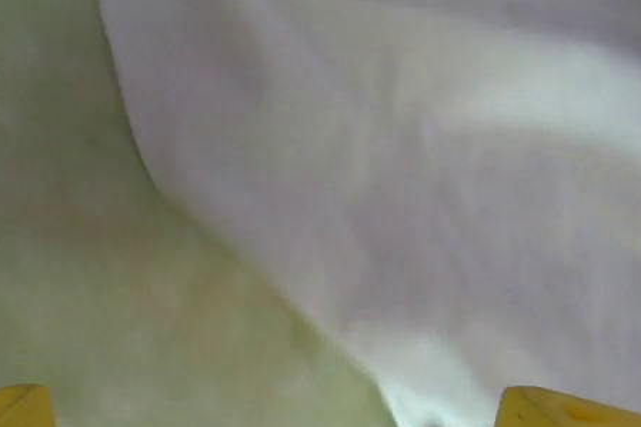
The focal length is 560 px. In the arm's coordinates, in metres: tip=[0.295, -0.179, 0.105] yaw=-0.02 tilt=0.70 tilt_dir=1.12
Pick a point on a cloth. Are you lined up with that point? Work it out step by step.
Cloth: pixel (427, 82)
Going straight down, the gripper lands at: (182, 326)
Offset right in the image ~ 0.090 m
Offset up in the image ~ 0.089 m
Image right, in the arm's axes = (cos(yaw), sin(yaw)) = (cos(-0.02), sin(-0.02)) = (1.000, -0.020)
Image up, in the arm's axes = (-sin(yaw), cos(yaw)) = (0.020, 1.000)
Move = offset right * image right + offset up * image up = 0.090 * (1.000, -0.020) + 0.089 * (0.020, 1.000) = (0.092, 0.087) m
Target = tip + move = (0.295, -0.179) + (0.092, 0.087) = (0.387, -0.092) m
Length of the move = sqrt(0.092**2 + 0.087**2) = 0.127 m
Lined up (within 0.02 m)? 0.127 >= 0.02, so no
